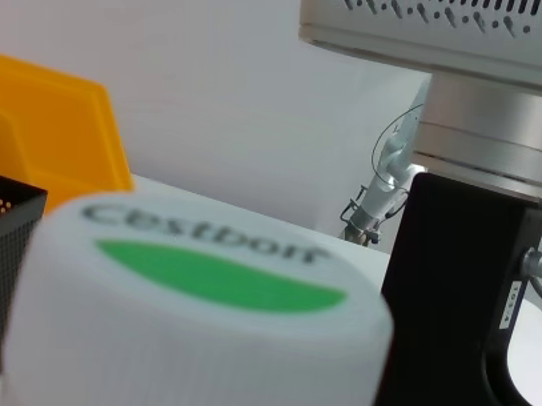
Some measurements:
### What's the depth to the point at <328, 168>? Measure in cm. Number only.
80.4

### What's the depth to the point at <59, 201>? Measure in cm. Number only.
48.7

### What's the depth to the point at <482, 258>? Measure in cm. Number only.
21.6

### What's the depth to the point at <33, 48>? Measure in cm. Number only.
79.4

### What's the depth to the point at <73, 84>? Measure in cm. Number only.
47.2

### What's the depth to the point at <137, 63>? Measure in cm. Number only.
79.1

